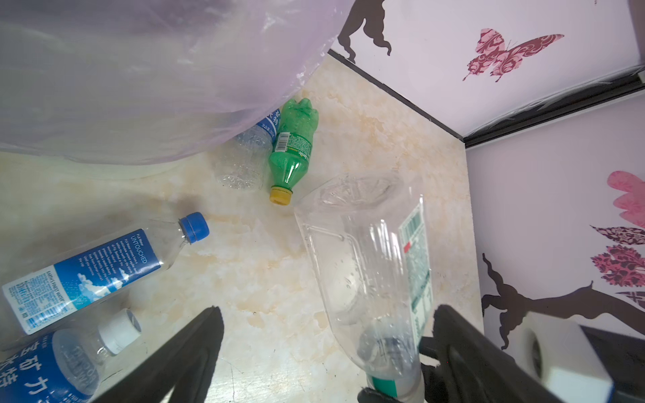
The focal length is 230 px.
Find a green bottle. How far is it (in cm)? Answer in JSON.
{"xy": [299, 123], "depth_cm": 34.4}
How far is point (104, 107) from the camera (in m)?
0.082
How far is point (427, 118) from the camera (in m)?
0.714
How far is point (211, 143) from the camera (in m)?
0.135
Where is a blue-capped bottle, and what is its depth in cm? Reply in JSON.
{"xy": [86, 267], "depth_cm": 19.3}
